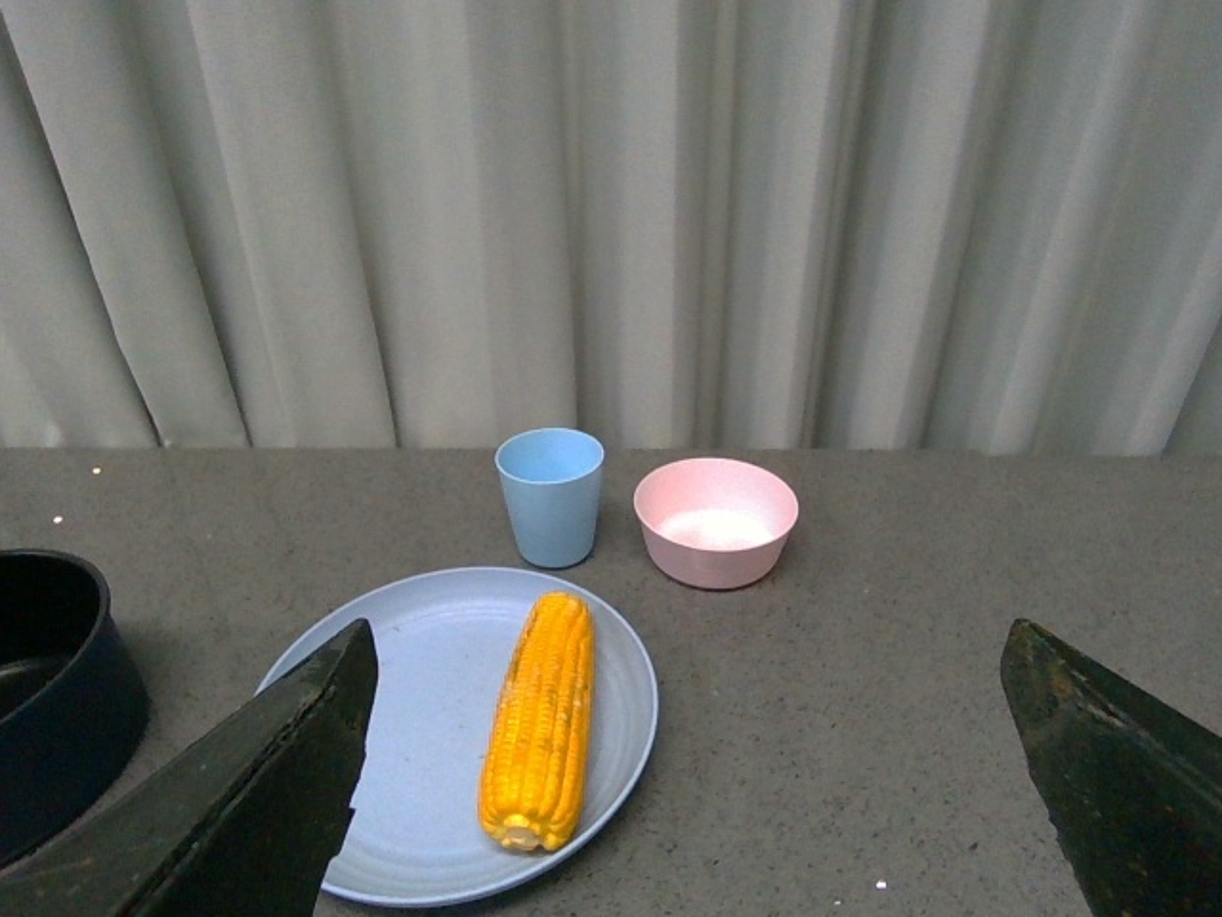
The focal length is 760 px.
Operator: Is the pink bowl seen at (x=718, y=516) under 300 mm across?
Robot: yes
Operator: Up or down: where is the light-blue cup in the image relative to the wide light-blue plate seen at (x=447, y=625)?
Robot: up
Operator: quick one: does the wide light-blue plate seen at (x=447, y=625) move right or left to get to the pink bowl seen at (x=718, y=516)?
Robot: right
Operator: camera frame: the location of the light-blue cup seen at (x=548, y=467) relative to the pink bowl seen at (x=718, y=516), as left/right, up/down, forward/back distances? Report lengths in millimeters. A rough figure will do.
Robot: left: 133; up: 39; back: 27
